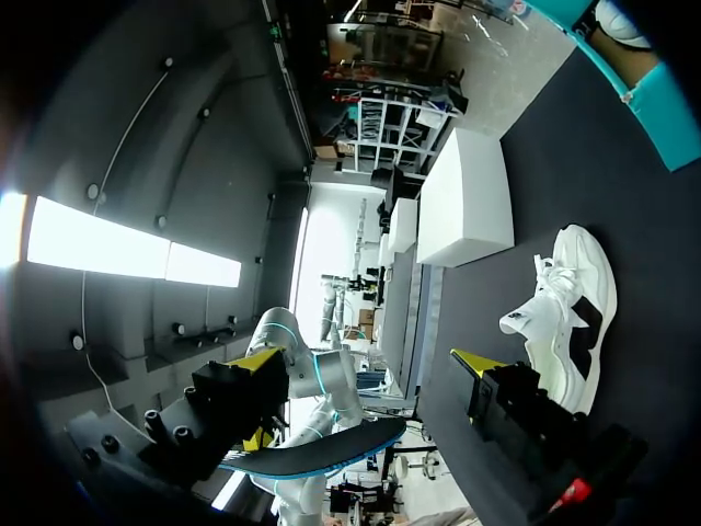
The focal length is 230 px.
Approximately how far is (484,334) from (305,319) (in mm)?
4368

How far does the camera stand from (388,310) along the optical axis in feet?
7.711

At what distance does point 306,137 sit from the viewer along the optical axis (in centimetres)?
412.1

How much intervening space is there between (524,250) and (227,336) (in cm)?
397.3

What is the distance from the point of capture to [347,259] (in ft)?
15.127

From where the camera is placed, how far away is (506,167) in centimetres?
46.6

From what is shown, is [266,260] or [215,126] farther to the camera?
[266,260]

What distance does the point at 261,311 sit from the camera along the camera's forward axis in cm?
453.8

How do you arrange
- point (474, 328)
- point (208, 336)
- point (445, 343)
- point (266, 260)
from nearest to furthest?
point (474, 328), point (445, 343), point (208, 336), point (266, 260)

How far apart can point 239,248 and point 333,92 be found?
308.6 cm

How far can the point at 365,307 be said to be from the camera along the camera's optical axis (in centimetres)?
448.6

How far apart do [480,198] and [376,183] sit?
14.079 ft

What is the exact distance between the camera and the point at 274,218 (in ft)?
15.524

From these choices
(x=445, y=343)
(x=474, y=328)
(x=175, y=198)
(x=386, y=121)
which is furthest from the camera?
(x=386, y=121)

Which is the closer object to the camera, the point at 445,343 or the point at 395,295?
the point at 445,343

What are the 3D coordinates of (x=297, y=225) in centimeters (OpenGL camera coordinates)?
(-149.7, 95.9, -473.8)

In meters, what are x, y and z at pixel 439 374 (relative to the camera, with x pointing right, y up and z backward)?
(0.278, -0.399, -0.785)

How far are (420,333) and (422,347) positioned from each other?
0.120m

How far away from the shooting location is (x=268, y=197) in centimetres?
457.3

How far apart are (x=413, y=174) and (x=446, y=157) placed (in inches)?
134.38

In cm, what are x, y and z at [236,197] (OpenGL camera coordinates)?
(-226.2, 124.4, -338.0)

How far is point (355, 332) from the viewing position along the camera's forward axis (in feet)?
14.306

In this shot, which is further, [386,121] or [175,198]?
[386,121]
